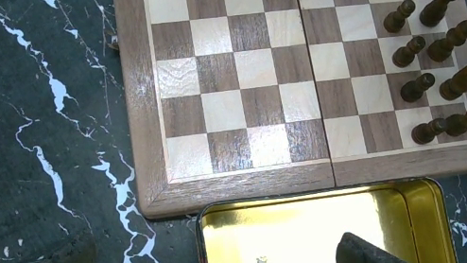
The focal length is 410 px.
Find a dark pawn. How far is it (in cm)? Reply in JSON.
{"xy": [405, 54], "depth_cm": 31.2}
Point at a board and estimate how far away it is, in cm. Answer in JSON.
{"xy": [271, 115], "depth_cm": 30.6}
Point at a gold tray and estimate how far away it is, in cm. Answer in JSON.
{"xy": [268, 239], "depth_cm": 31.2}
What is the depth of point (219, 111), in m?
0.304
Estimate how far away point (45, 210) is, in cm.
30.6
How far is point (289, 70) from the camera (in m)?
0.313
